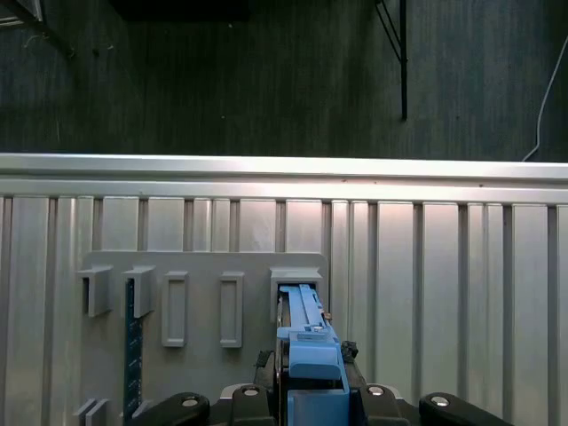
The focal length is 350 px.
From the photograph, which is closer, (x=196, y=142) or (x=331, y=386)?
(x=331, y=386)

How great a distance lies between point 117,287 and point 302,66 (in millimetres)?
1030

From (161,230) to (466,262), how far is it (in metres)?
0.267

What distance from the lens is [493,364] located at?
30.2 centimetres

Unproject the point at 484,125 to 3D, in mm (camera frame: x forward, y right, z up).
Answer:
(1155, 667, 306)

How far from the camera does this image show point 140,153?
112.1 cm

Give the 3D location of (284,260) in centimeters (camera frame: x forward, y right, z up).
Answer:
(29.6, 0.1, -3.6)

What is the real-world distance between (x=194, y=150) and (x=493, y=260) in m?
0.972

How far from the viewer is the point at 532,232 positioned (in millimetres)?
306

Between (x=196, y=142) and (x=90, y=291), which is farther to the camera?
(x=196, y=142)

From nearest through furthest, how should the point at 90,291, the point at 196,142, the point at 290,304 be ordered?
the point at 290,304
the point at 90,291
the point at 196,142

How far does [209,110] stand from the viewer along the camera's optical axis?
1.127 meters

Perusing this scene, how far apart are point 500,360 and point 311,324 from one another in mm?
230

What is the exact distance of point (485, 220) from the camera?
30.9 cm

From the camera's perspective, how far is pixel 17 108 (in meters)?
1.130

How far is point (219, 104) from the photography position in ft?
3.701

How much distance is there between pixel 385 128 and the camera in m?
1.138

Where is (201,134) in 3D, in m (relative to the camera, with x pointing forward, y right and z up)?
(1.123, -0.258, 0.267)

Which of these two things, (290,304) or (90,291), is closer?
(290,304)

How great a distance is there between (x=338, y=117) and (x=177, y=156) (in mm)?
912

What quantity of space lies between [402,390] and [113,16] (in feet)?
4.369

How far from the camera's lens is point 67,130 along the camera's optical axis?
1.125 metres

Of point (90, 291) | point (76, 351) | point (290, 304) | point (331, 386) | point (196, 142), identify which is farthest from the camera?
point (196, 142)
